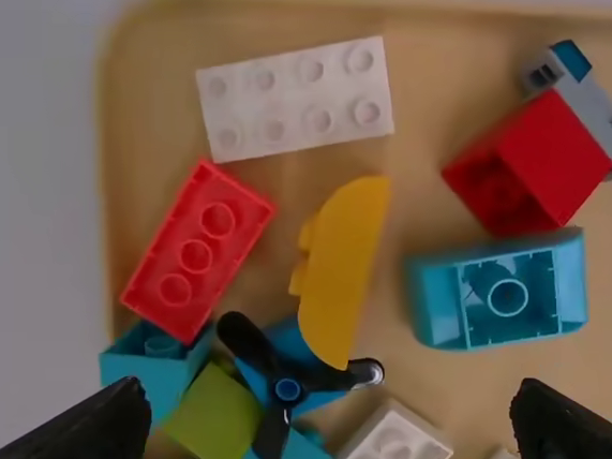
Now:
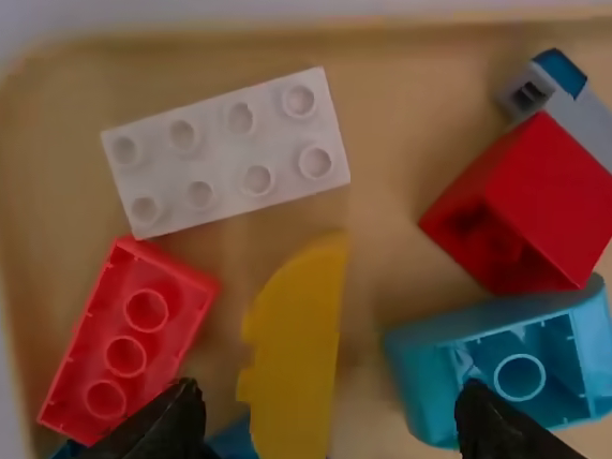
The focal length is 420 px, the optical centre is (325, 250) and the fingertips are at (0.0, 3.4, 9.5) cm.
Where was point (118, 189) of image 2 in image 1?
[204, 119]
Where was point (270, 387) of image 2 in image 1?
[317, 283]
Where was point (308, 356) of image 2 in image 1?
[349, 261]
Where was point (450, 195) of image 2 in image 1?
[470, 150]
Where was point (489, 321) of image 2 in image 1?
[489, 252]
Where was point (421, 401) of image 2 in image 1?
[429, 311]
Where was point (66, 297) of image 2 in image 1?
[148, 206]
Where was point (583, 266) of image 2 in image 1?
[567, 212]
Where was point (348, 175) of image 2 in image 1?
[392, 126]
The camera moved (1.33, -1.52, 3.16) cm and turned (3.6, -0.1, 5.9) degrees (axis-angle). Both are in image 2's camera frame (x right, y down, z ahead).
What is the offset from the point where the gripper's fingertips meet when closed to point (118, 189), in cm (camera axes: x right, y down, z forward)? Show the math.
Match in image 1: (204, 119)
Lens distortion: small
Corrected for the turn = (204, 119) rotated by (-3.6, 0.1, -5.9) degrees = (196, 160)
Disparity in x = 196 − 118 = 78 px
Pixels from centre = 196 − 325 = -129 px
Depth = (focal length × move right − pixels from centre × move ahead) ÷ disparity = (420 × 1.33 − (-129) × 3.16) ÷ 78 = (558.6 − (-407.64)) ÷ 78 = 966.24 ÷ 78 = 12.4 cm
Right of the camera = (x − centre x) × depth ÷ focal length = (118 − 325) × 12.4 ÷ 420 = -6.1 cm
Down from the camera = (y − centre y) × depth ÷ focal length = (189 − 250) × 12.4 ÷ 420 = -1.8 cm
Offset = (right, down, depth) − fingertips = (-6.1, -1.8, 12.4) − (0.0, 3.4, 9.5) = (-6.1, -5.2, 2.9) cm
If I closed now, would that point be between the fingertips? no
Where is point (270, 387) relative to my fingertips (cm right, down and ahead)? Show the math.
Match in image 1: (317, 283)
Lens distortion: small
Corrected for the turn = (317, 283) rotated by (-3.6, 0.1, -5.9) degrees = (323, 310)
Disparity in y = 310 − 387 = -77 px
Pixels from centre = 310 − 250 = 60 px
Depth = (focal length × move down − pixels from centre × move ahead) ÷ disparity = (420 × (-1.52) − 60 × 3.16) ÷ (-77) = (-638.4 − 189.6) ÷ (-77) = -828 ÷ (-77) = 10.8 cm
Right of the camera = (x − centre x) × depth ÷ focal length = (270 − 325) × 10.8 ÷ 420 = -1.4 cm
Down from the camera = (y − centre y) × depth ÷ focal length = (387 − 250) × 10.8 ÷ 420 = 3.5 cm
Offset = (right, down, depth) − fingertips = (-1.4, 3.5, 10.8) − (0.0, 3.4, 9.5) = (-1.4, 0.1, 1.3) cm
If I closed now, would that point be between the fingertips? maybe
